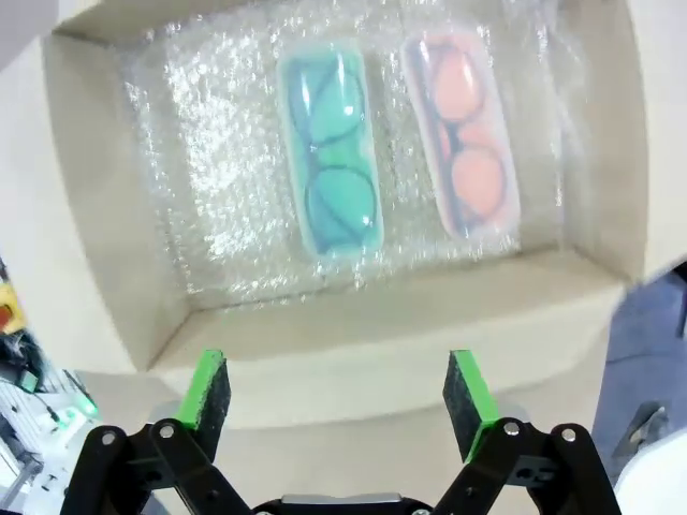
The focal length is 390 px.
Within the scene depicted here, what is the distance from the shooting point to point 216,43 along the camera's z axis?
0.249 m

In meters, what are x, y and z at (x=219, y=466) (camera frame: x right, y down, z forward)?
(-0.152, 0.245, 0.409)

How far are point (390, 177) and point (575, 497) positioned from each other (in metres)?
0.253

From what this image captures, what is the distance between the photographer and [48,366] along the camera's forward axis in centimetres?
55.1

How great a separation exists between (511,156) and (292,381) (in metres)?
0.228

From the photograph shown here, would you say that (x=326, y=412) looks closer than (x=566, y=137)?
No

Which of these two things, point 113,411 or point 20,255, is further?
point 113,411

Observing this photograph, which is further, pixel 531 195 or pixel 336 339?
pixel 531 195

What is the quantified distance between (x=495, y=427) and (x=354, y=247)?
20.5 cm

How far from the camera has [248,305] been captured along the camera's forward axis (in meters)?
0.313

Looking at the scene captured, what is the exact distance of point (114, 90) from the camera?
0.783 ft

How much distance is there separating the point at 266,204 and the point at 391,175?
9.8 centimetres

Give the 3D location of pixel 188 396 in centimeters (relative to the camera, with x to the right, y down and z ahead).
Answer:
(-4.7, 4.0, 10.6)

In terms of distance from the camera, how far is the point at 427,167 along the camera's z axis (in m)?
0.284

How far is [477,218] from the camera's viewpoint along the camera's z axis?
0.888ft

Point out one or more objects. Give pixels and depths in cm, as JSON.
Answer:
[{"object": "mint-green case", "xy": [331, 148], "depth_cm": 25.6}]

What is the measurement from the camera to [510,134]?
26.9 cm

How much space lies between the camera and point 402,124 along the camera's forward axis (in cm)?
27.5
